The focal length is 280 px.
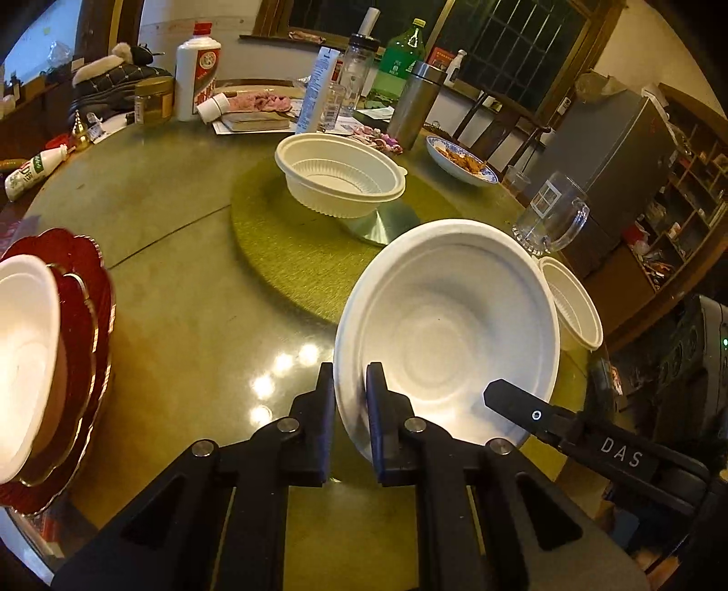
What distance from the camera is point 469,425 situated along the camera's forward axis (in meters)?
0.142

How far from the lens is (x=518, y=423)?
124 millimetres

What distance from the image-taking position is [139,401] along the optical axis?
15.6 centimetres

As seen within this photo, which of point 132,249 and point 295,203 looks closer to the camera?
point 132,249

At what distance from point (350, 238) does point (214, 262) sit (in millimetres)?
141

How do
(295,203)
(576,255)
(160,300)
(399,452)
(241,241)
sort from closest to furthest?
(399,452)
(160,300)
(241,241)
(295,203)
(576,255)

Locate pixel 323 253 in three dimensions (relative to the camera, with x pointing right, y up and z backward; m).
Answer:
(-0.026, 0.043, -0.268)

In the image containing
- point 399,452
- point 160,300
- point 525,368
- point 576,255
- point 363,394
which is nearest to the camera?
point 399,452

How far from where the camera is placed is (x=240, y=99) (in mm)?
381

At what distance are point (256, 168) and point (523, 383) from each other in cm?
36.3

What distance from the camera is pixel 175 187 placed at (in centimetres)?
28.7

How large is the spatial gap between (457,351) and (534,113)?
2054mm

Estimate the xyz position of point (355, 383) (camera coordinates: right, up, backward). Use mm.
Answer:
(2, -34, -109)

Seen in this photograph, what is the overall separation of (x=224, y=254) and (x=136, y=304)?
0.101 meters

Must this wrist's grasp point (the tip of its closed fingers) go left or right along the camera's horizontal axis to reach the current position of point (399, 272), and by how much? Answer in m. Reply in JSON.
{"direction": "right", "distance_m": 0.024}

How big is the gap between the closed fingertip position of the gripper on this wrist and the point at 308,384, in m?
0.094

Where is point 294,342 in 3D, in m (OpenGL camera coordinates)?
(-0.047, -0.037, -0.229)

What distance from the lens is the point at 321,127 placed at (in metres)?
0.433

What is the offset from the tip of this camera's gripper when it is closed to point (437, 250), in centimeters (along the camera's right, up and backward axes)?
(4.5, 5.9, -0.8)

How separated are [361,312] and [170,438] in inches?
6.59

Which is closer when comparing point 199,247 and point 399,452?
point 399,452

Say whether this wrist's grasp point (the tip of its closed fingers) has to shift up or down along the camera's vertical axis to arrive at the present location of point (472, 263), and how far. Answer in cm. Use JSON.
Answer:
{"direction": "up", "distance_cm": 5.4}

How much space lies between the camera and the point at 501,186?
0.631 m

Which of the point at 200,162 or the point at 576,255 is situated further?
the point at 576,255

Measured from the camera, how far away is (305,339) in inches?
9.20

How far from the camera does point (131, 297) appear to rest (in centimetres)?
19.7

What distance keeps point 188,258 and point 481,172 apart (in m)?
0.619
